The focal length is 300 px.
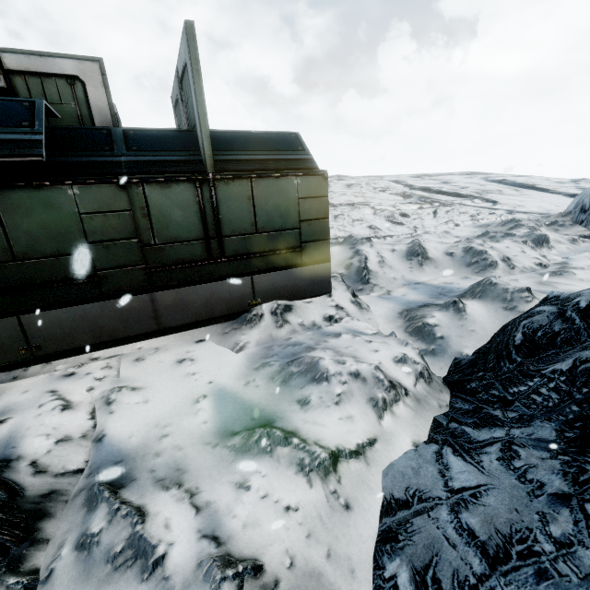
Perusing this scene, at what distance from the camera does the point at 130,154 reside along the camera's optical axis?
16.4 feet

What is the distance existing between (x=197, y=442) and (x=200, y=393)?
947 mm

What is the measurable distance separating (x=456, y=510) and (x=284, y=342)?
130 inches

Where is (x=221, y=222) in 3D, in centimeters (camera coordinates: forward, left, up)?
(527, 131, 129)

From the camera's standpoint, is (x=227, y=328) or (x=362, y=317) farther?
(x=362, y=317)

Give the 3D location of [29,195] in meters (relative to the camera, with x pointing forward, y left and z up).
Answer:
(4.09, 3.67, 1.37)

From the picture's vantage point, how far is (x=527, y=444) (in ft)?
9.35

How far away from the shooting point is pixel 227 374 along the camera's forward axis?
4621 mm

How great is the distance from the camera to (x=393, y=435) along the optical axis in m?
3.32

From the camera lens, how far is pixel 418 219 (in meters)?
15.2

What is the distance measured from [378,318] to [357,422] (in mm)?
3286

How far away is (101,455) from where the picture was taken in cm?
339

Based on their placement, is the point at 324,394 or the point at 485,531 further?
the point at 324,394

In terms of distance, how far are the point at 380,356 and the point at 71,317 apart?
4.79 metres

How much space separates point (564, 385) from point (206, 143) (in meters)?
6.07

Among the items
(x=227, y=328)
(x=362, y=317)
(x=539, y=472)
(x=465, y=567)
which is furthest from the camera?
(x=362, y=317)

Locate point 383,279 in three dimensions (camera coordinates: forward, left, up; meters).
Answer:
(8.08, -2.44, 0.42)

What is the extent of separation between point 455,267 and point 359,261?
2894mm

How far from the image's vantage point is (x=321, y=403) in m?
3.49

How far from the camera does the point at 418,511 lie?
8.47 feet

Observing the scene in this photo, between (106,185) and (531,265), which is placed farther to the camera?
(531,265)

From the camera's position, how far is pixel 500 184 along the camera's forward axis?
3078 centimetres

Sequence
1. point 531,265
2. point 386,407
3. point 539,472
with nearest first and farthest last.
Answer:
point 539,472
point 386,407
point 531,265
